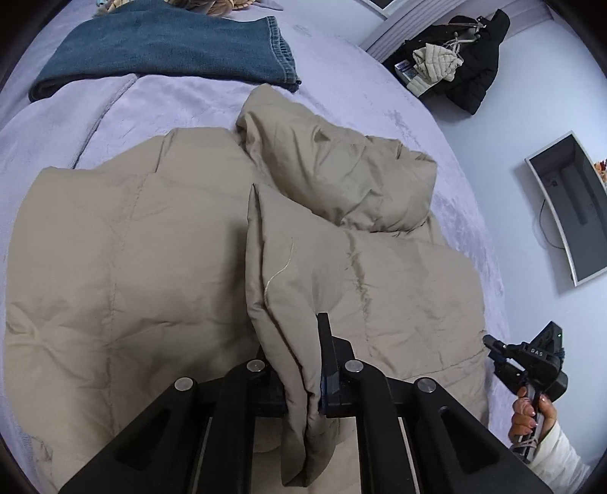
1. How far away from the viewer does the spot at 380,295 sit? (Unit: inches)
6.6 in, roughly.
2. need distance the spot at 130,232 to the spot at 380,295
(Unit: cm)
About 17.0 cm, straight-line.
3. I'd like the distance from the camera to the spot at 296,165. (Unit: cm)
Maybe 16.8 cm.
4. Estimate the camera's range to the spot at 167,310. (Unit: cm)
I'd estimate 10.3 cm.
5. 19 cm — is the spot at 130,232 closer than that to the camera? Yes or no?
yes
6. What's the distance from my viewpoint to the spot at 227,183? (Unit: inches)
Maybe 5.8 in.
